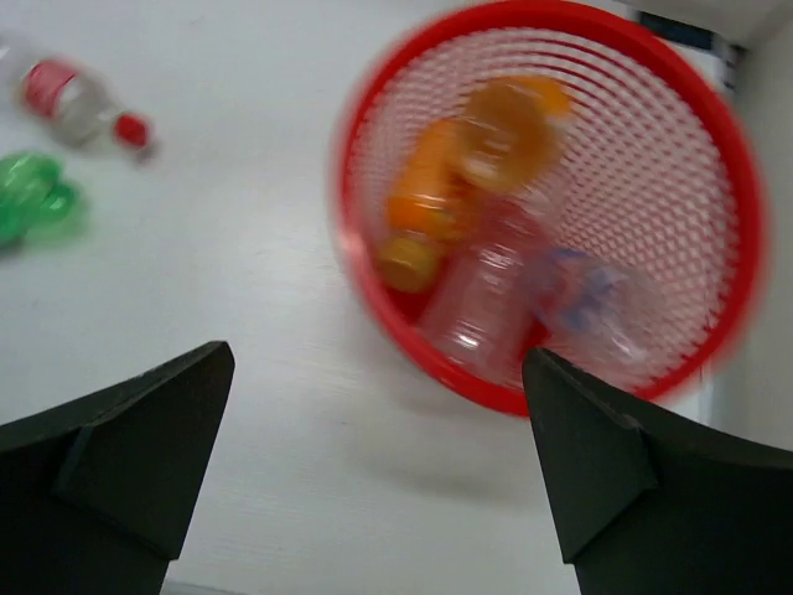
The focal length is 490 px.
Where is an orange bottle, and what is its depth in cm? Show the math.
Location: (430, 207)
Endpoints: (393, 189), (470, 227)
Apparent span = sqrt((470 - 393)^2 + (227 - 189)^2) = 86 px
Real span: about 5.8 cm
Depth = focal length * real span / apparent span = 490 * 5.8 / 86 = 33.0 cm
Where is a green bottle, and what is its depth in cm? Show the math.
Location: (37, 198)
Endpoints: (39, 154), (39, 227)
Apparent span = 227 - 154 = 73 px
Real span: about 6.2 cm
Depth = focal length * real span / apparent span = 490 * 6.2 / 73 = 41.6 cm
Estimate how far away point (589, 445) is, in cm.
9.9
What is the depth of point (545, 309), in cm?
30.3
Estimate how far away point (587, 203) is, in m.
0.403
